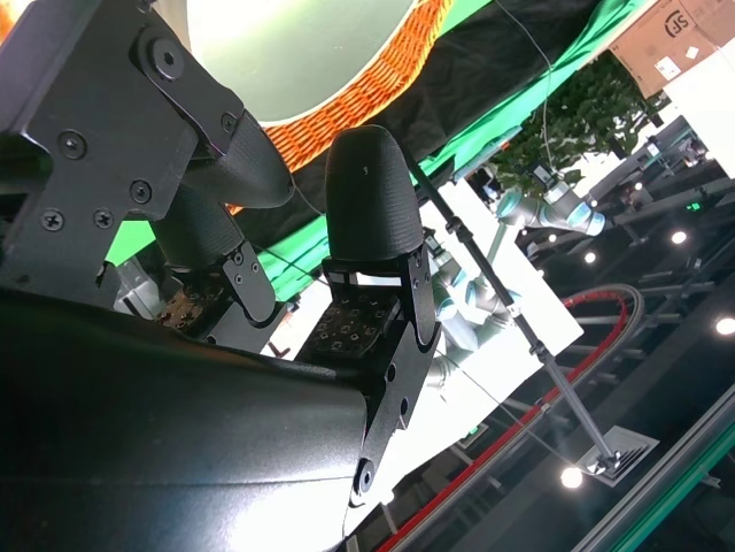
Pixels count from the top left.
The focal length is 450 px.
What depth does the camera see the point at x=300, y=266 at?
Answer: From where the picture was taken, the point at x=300, y=266 is about 1128 millimeters away.
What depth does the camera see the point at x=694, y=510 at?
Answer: From where the picture was taken, the point at x=694, y=510 is about 2584 millimeters away.
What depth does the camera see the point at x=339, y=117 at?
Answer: From where the picture was taken, the point at x=339, y=117 is about 485 millimeters away.
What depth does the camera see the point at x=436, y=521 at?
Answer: From where the picture was taken, the point at x=436, y=521 is about 3770 millimeters away.
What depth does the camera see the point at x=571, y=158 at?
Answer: From where the picture was taken, the point at x=571, y=158 is about 3805 millimeters away.
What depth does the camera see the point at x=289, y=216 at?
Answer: From where the picture was taken, the point at x=289, y=216 is about 996 millimeters away.
